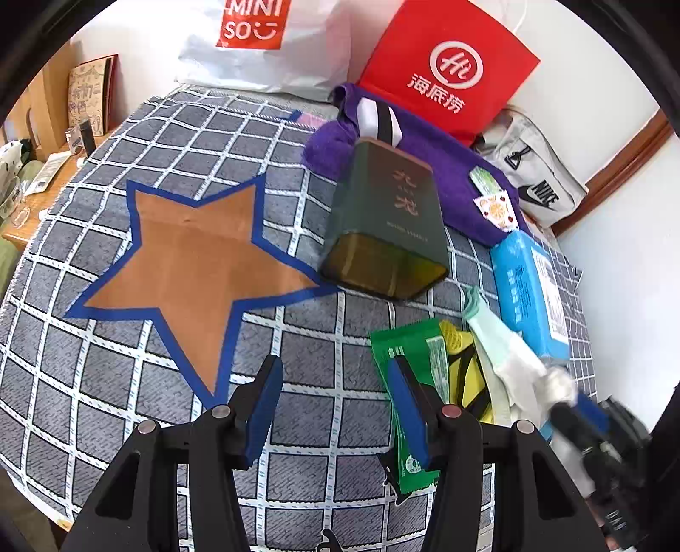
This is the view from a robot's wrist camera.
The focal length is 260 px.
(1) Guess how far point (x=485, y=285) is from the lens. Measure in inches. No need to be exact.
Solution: 11 in
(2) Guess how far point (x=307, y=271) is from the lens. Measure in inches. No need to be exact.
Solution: 8 in
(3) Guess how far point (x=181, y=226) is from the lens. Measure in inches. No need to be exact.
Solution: 6 in
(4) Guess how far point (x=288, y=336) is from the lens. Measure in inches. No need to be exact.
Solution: 6 in
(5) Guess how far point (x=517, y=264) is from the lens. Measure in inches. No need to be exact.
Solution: 10 in
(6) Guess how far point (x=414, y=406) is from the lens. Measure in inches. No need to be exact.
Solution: 3 in
